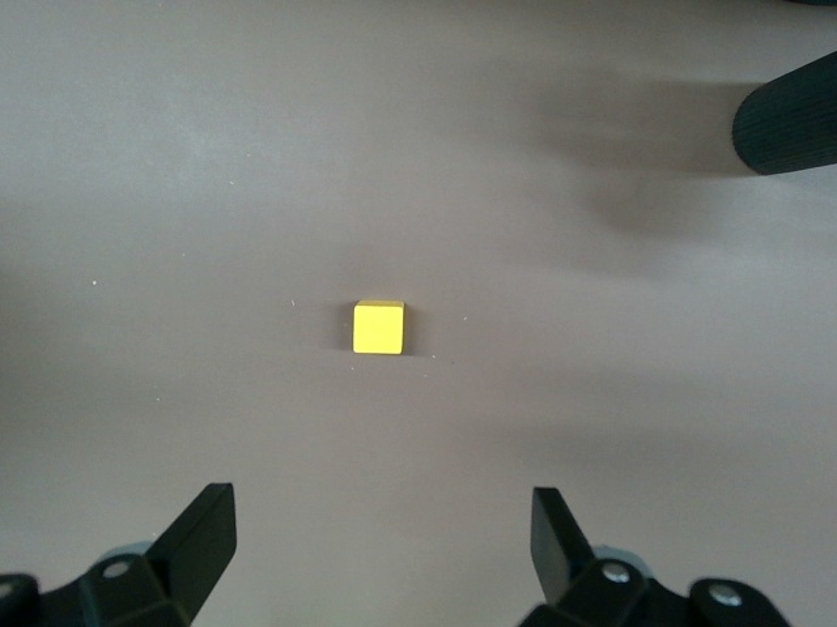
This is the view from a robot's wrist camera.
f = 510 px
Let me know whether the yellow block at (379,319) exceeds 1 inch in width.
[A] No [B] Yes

B

